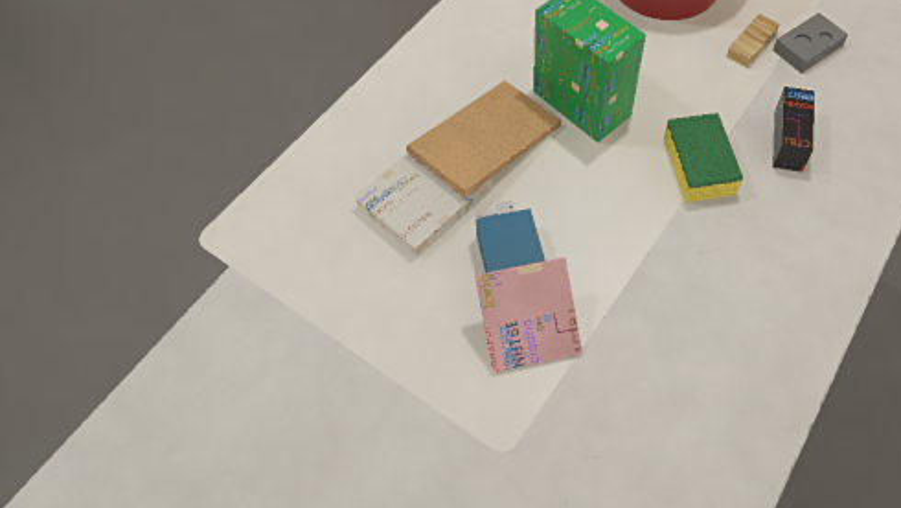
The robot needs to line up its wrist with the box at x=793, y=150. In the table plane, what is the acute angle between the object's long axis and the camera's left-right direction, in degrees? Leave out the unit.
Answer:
76
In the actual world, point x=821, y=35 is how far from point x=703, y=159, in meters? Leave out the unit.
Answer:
0.249
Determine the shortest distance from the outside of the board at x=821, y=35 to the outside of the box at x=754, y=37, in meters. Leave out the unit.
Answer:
0.009
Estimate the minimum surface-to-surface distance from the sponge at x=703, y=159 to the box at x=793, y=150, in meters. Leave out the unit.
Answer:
0.048
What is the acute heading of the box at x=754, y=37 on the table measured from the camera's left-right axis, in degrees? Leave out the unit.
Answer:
49
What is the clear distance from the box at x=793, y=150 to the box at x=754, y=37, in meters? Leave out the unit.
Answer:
0.065
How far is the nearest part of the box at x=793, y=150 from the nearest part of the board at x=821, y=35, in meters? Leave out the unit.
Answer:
0.061
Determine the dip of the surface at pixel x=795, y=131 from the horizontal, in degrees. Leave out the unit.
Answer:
0
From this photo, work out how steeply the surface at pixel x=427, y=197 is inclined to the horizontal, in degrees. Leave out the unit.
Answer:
0
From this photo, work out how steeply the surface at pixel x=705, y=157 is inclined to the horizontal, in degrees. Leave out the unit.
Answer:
0
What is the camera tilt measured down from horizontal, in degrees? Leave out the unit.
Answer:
61
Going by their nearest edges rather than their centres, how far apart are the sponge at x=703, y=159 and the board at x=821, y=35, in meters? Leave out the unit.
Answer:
0.140
